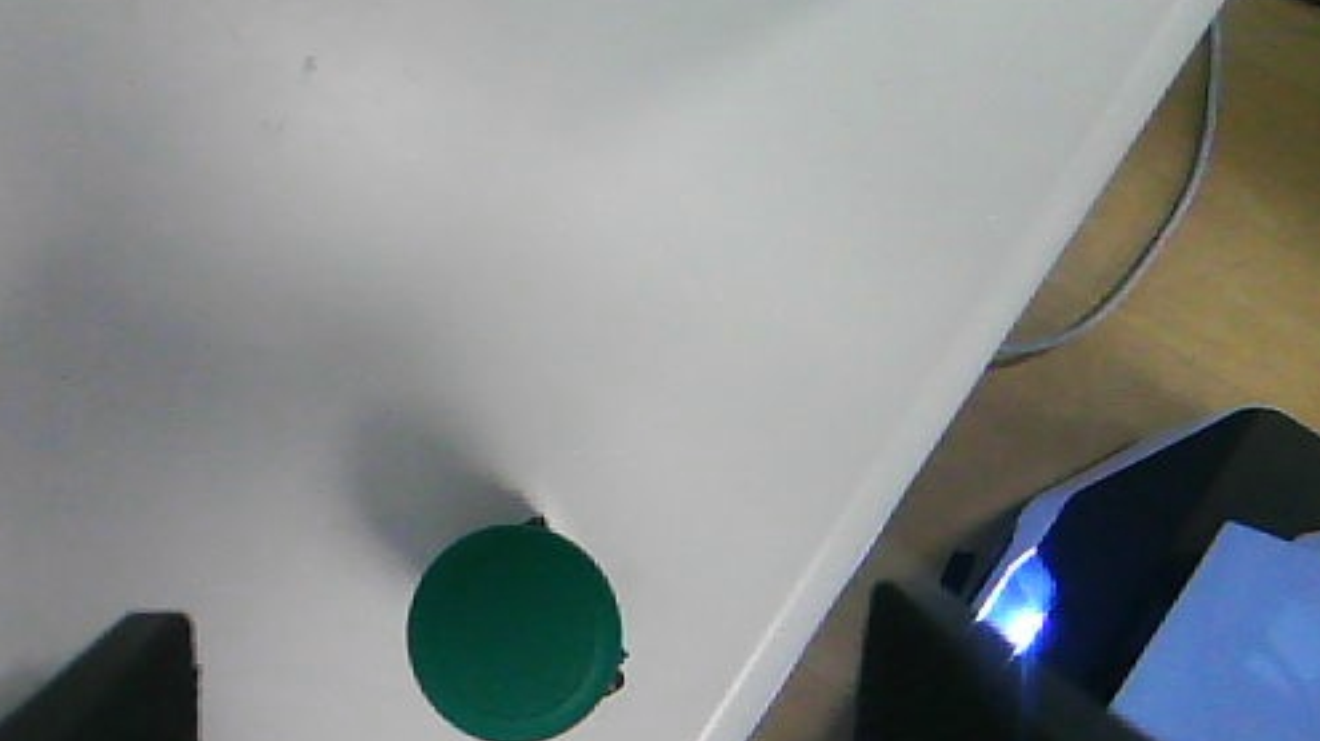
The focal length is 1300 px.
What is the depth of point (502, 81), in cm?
32.6
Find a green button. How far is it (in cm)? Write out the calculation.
Location: (513, 609)
Edges: (438, 558), (591, 711)
Size in the image = √((591 − 438)² + (711 − 558)²) = 216 px
Actual size ≈ 3.8 cm
Depth = focal length × actual size / size in the image = 1300 × 3.8 / 216 = 22.9 cm
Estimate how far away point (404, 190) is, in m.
0.323
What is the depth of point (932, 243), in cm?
31.3
